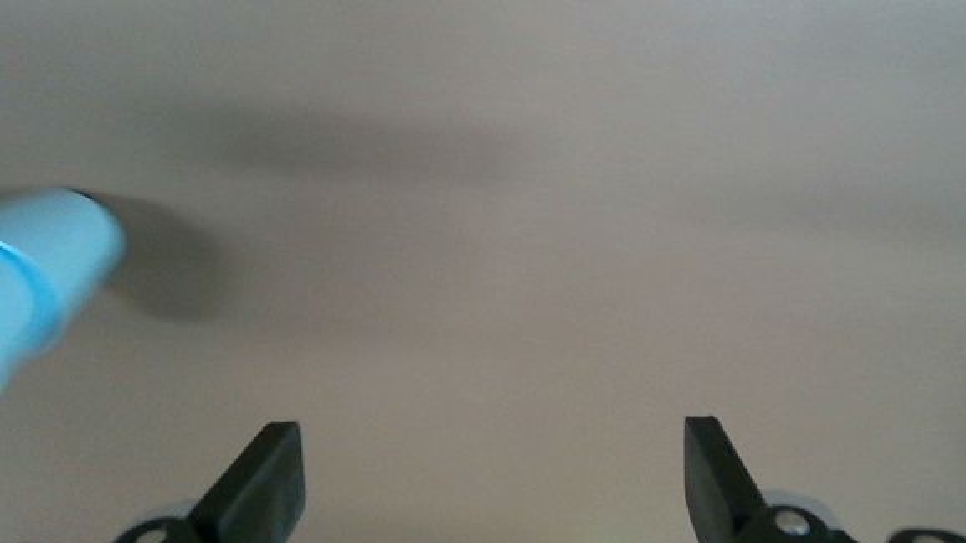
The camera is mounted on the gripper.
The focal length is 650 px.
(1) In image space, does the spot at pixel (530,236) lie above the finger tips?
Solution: Yes.
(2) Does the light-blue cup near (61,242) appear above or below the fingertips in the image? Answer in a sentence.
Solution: In the image, the light-blue cup near (61,242) is above the fingertips.
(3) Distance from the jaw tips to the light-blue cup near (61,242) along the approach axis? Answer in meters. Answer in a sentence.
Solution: Counting only the direction the gripper points, the light-blue cup near (61,242) is ahead of the jaw tips by 0.211 m.
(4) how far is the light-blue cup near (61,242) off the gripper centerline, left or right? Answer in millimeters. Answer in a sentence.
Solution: Seen from the wrist camera, the light-blue cup near (61,242) is offset from the fingertips by 263 mm to the left.
